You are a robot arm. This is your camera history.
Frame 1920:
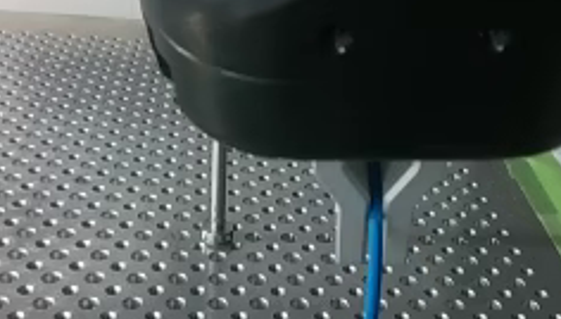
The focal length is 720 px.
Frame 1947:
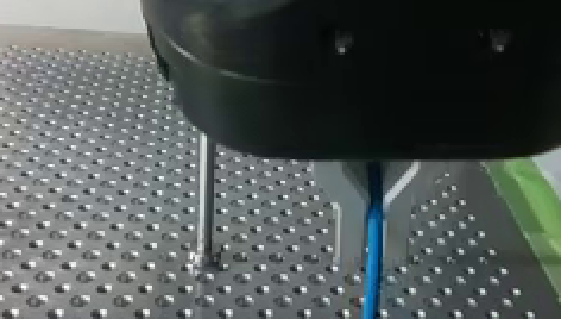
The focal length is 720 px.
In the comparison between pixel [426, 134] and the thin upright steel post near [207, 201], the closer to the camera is pixel [426, 134].
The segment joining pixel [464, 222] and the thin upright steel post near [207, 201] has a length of 17.5cm.
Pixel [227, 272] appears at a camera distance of 38.6cm.
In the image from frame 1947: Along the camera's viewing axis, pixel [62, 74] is 62.3cm out.
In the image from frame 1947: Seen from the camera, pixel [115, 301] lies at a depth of 35.9cm.
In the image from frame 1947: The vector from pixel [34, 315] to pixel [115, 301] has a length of 3.8cm.
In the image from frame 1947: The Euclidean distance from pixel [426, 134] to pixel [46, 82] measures 55.8cm.
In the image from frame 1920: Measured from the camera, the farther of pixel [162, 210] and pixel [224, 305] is pixel [162, 210].
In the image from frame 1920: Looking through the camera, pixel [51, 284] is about 35.1cm away.
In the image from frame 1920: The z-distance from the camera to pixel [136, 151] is 48.6cm.
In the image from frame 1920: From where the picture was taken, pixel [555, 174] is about 50.5cm away.
